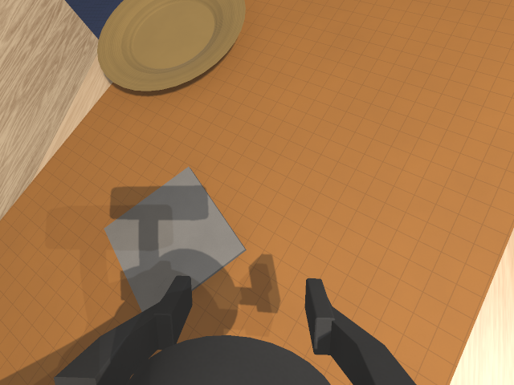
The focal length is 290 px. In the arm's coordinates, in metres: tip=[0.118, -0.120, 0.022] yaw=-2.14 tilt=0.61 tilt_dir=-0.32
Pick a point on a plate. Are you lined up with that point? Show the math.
Plate: pixel (166, 40)
Going straight down, the gripper lands at: (269, 293)
Gap right in the image: about -0.118 m
Gap up in the image: about 0.269 m
Image right, in the arm's axes = (cos(yaw), sin(yaw)) = (cos(-2.14), sin(-2.14)) = (-0.539, -0.842)
Image up, in the arm's axes = (-sin(yaw), cos(yaw)) = (0.842, -0.539)
Move = gap right * image right + gap up * image up = -0.118 * (-0.539, -0.842) + 0.269 * (0.842, -0.539) = (0.290, -0.046) m
New position = tip + move = (0.118, -0.120) + (0.290, -0.046) = (0.408, -0.166) m
Distance to move = sqrt(0.290^2 + (-0.046)^2) = 0.294 m
Lined up (within 0.02 m)? 0.294 >= 0.02, so no
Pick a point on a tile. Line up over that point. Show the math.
Tile: pixel (172, 239)
Going straight down, the gripper lands at: (269, 293)
Gap right in the image: about -0.081 m
Gap up in the image: about 0.042 m
Image right, in the arm's axes = (cos(yaw), sin(yaw)) = (cos(-2.14), sin(-2.14)) = (-0.539, -0.842)
Image up, in the arm's axes = (-sin(yaw), cos(yaw)) = (0.842, -0.539)
Move = gap right * image right + gap up * image up = -0.081 * (-0.539, -0.842) + 0.042 * (0.842, -0.539) = (0.079, 0.046) m
New position = tip + move = (0.118, -0.120) + (0.079, 0.046) = (0.197, -0.074) m
Distance to move = sqrt(0.079^2 + 0.046^2) = 0.091 m
Lined up before the move (within 0.02 m)? 0.091 >= 0.02, so no
